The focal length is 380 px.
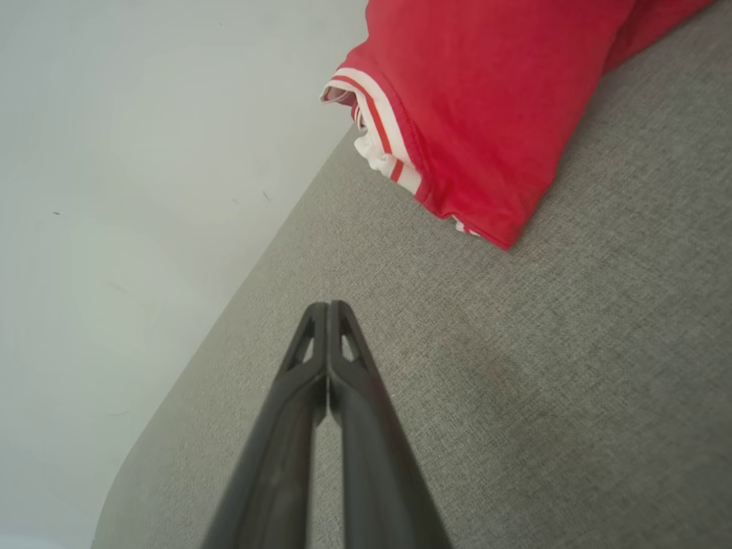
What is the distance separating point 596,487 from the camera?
0.364 ft

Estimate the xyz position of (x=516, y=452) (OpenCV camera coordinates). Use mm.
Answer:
(50, 60, 130)

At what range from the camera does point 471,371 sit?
15.6 cm

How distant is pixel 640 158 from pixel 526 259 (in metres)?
0.055

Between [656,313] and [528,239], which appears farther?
[528,239]

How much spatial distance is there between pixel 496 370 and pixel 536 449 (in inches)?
1.23

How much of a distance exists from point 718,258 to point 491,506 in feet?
0.338

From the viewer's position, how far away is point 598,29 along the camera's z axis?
0.140m

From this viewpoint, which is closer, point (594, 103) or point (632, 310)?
point (632, 310)

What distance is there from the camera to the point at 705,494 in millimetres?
95

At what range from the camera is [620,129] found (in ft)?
0.521

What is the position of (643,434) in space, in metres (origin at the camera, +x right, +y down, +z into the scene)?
(0.078, 0.045, 0.109)

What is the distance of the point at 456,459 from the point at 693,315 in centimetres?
8.8

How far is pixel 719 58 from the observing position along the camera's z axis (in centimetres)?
14.2

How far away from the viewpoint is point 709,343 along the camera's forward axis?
0.353 feet

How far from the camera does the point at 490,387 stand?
0.485 feet

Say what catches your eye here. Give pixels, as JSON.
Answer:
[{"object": "red clothes", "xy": [489, 96]}]
